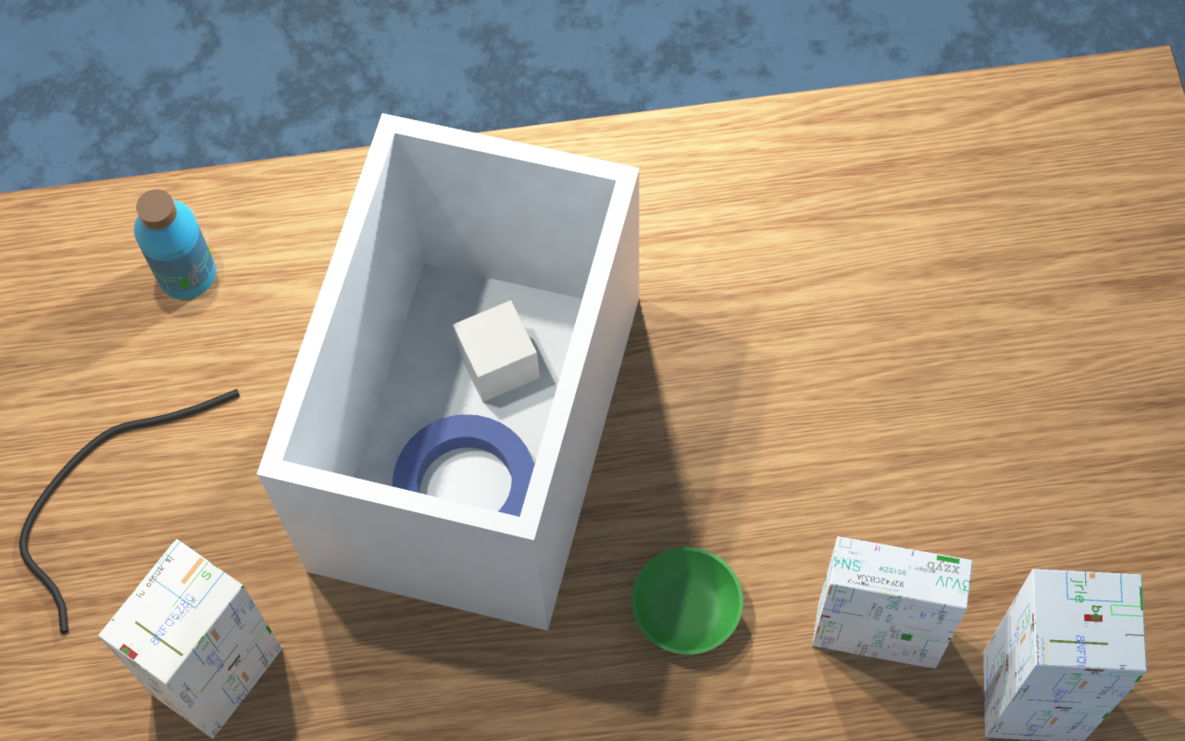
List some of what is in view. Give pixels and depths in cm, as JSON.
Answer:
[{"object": "box", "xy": [193, 638], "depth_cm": 136.4}]

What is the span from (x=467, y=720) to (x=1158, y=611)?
548 mm

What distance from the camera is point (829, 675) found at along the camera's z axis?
59.51 inches

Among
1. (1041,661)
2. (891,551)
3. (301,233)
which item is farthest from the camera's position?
(301,233)

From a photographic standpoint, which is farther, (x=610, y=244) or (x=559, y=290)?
(x=559, y=290)

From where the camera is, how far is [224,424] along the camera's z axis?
1.608 m

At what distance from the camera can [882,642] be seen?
1475 mm

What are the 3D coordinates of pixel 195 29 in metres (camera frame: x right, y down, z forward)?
(-0.551, -0.474, 2.698)

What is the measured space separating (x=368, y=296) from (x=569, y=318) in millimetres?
207

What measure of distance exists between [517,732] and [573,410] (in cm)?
27.9

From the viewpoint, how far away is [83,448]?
159.5 cm

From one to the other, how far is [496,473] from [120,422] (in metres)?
0.317

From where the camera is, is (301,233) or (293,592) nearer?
(293,592)

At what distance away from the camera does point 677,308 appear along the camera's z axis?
1.642 m

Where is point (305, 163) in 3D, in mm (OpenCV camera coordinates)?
(-253, -182, 1707)

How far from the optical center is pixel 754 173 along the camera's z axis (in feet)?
5.555

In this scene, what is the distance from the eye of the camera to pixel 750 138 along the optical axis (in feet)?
5.603

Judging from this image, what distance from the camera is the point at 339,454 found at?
4.979ft
